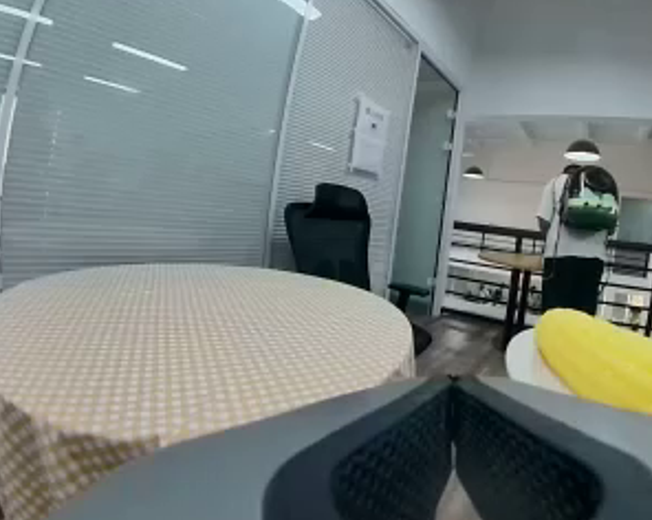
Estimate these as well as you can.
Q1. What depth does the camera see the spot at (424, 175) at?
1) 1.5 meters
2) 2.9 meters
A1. 2)

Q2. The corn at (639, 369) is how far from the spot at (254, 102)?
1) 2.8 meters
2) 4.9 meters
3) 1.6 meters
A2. 3)

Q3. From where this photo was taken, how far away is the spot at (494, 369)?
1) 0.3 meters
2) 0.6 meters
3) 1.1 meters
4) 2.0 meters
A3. 4)

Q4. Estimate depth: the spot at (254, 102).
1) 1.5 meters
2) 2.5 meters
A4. 1)

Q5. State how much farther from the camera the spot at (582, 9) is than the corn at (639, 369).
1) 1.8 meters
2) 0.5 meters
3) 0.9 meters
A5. 1)

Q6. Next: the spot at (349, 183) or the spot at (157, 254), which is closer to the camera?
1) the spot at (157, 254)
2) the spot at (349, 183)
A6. 1)

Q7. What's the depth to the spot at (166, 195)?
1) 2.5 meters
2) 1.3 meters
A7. 2)

